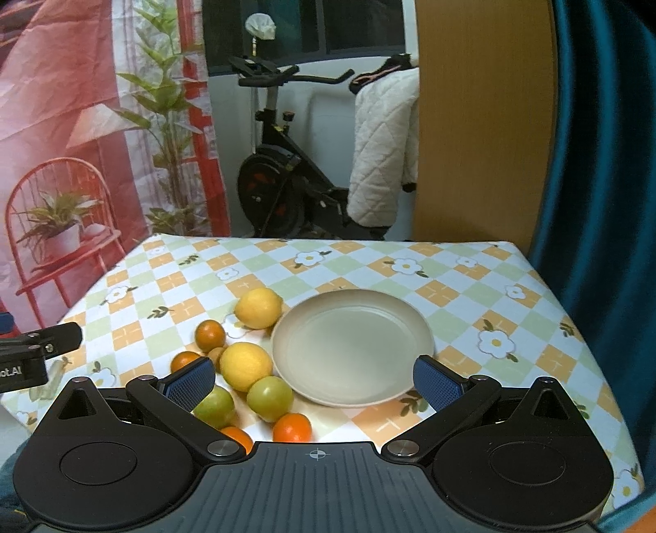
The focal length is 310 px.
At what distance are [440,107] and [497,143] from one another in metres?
0.14

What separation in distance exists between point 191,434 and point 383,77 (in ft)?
3.53

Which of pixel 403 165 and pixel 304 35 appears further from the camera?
pixel 304 35

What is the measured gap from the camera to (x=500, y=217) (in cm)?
58.7

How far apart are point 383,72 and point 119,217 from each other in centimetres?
103.0

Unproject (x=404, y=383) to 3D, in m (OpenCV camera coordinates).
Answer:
(0.095, 0.103, 0.309)

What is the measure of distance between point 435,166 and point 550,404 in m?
0.68

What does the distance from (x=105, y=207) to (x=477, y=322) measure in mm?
1120

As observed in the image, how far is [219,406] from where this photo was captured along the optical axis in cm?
27.8

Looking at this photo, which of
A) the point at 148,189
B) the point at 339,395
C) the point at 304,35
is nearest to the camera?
the point at 339,395

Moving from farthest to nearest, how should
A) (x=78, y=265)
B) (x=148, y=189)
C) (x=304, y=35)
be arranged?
(x=304, y=35), (x=148, y=189), (x=78, y=265)

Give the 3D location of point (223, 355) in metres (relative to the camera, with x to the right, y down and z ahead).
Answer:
(-0.104, 0.076, 0.328)

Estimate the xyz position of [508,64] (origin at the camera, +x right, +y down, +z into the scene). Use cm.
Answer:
(38.3, -44.3, 39.4)

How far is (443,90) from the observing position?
20.27 inches

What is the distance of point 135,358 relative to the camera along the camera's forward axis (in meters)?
0.38

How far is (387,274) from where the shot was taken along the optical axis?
51.0cm

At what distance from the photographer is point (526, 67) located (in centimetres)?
37.3

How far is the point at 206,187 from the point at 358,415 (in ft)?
3.75

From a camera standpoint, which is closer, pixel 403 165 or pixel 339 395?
pixel 339 395

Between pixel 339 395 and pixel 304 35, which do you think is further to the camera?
pixel 304 35

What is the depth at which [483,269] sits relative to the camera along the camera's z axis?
50.0 cm

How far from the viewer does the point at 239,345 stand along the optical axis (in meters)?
0.33

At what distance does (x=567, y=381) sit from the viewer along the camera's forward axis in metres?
0.28
